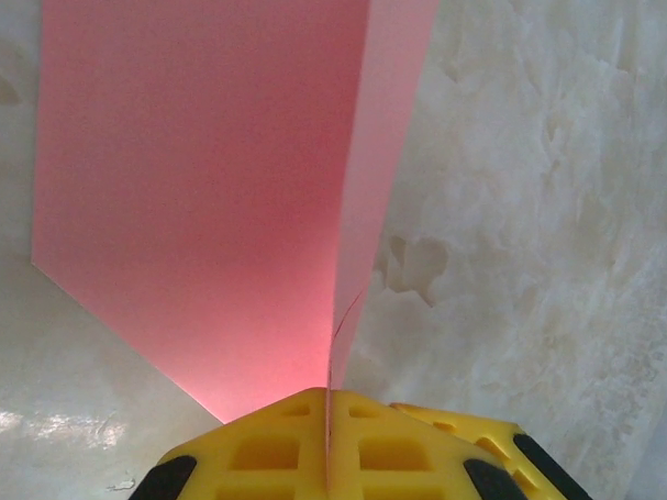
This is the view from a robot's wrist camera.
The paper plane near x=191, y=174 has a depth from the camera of 11 cm.
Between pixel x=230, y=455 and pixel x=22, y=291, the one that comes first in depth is pixel x=230, y=455.
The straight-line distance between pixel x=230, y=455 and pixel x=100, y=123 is 8 cm.
